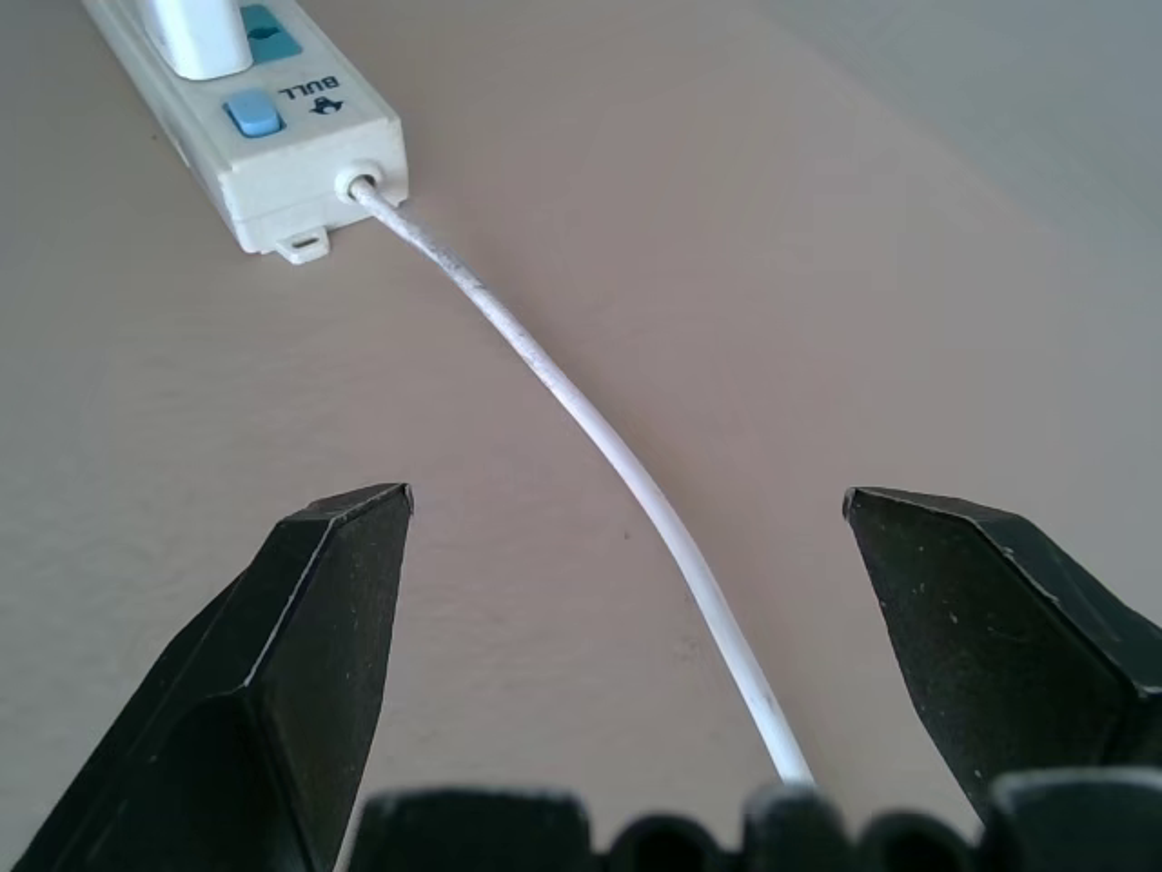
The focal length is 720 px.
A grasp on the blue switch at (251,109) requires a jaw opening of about 0.6 inches.
